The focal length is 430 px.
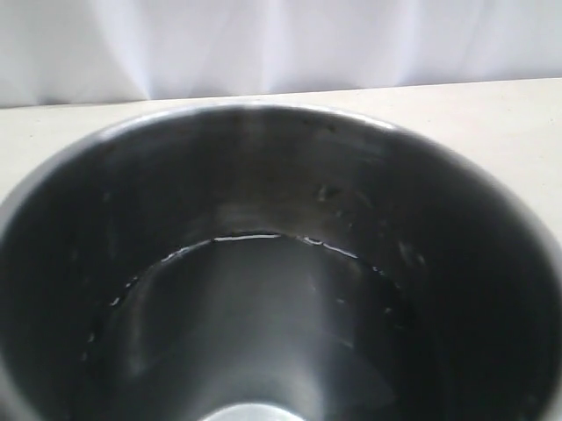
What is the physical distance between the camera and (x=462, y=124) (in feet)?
1.442

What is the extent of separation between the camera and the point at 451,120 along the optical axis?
0.448 meters

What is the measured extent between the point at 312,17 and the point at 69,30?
22.6 centimetres

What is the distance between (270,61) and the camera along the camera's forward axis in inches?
17.77

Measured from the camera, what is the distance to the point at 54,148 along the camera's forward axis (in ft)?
1.152

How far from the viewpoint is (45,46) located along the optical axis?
381mm

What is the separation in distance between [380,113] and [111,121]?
26.5cm

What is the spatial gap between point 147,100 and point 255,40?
12.4 centimetres

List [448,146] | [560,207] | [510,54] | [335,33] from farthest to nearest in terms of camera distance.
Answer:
[510,54], [335,33], [448,146], [560,207]

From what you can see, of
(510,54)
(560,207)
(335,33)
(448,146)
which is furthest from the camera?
(510,54)

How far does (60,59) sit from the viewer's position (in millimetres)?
391

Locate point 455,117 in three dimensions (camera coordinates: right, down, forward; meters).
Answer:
(0.184, -0.077, 0.454)

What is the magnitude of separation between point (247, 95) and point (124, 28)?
0.135 metres

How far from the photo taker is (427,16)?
479 millimetres

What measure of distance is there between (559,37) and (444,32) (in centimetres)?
17.5

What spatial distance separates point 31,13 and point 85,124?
9.9 centimetres

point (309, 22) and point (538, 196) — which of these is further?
point (309, 22)

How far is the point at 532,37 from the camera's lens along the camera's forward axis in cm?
53.8

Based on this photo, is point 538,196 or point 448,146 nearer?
point 538,196

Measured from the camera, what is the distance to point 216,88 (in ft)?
1.482

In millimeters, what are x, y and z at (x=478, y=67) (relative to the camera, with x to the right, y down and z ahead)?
(245, -152, 539)

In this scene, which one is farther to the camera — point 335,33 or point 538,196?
point 335,33

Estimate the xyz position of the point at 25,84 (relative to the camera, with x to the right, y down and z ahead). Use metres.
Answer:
(-0.229, -0.096, 0.395)
